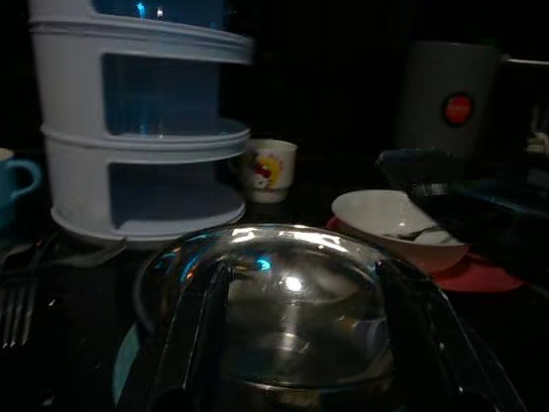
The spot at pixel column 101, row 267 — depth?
About 37.6 centimeters.
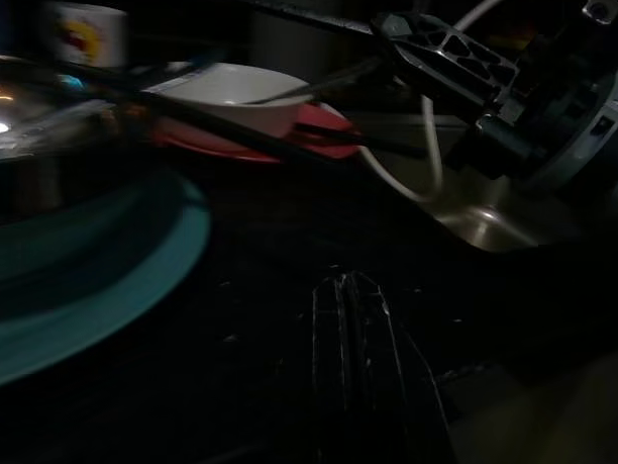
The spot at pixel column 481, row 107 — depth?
About 17.6 centimeters.
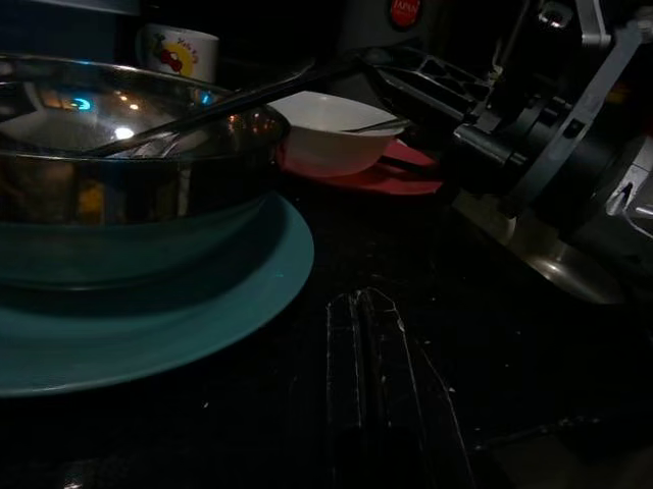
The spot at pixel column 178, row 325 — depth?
About 15.6 centimeters.
